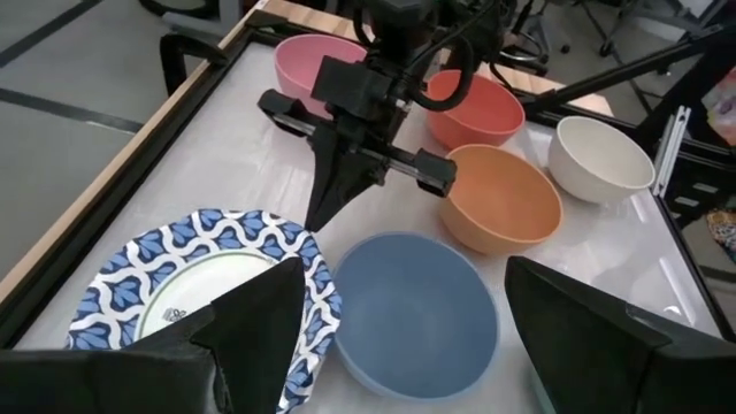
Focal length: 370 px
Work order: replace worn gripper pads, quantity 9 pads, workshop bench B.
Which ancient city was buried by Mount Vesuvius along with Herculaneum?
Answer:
Pompeii was buried by the eruption of Mount Vesuvius in AD 79.
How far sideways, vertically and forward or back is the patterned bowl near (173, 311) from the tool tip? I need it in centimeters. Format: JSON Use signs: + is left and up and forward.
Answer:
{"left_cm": 17.7, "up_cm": -13.2, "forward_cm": 16.6}
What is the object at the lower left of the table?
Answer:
It is a plate with a blue and white patterned rim.
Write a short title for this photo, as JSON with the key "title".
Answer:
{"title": "Robot Grippers Over Colorful Tableware"}
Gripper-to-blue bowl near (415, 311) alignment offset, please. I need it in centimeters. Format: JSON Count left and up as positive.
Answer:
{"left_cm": -3.5, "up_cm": -17.5}
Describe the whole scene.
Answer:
A black robot gripper reaches over a white tabletop holding a patterned plate and several bowls in pink, red, orange, cream and blue. The dark jaws of another gripper show at the bottom of the view. Gray floor and parts of chairs are visible in the background.
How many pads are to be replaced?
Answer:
9 pads
